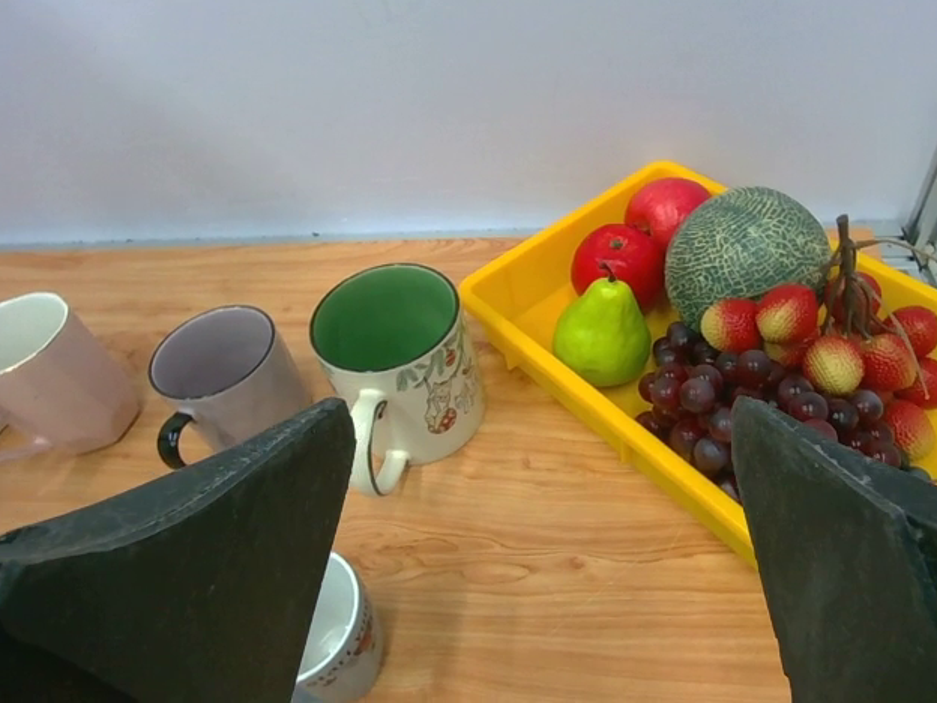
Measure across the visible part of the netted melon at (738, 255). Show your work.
Physical span: about 11.3 cm
Opposite edges: (666, 283), (820, 224)
Span in the image = sqrt((820 - 666)^2 + (283 - 224)^2) = 165 px
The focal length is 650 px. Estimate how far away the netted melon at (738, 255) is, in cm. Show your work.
Depth = focal length * physical span / span in the image = 650 * 11.3 / 165 = 44.5 cm
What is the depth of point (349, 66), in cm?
56.5
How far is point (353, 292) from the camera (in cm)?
45.9
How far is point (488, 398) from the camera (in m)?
0.513
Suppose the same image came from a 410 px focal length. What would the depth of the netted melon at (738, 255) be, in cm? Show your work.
Depth = focal length * physical span / span in the image = 410 * 11.3 / 165 = 28.1 cm
